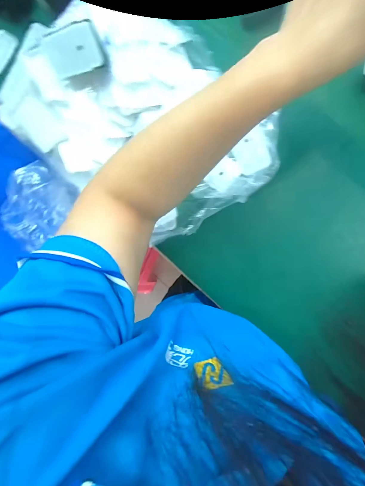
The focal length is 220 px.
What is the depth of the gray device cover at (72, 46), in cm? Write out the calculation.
Endpoints: (40, 54), (95, 31)
True size ≈ 7.4 cm
Apparent size = √((95 - 40)² + (54 - 31)²) = 60 px
Distance = focal length × true size / apparent size = 220 × 7.4 / 60 = 27.1 cm
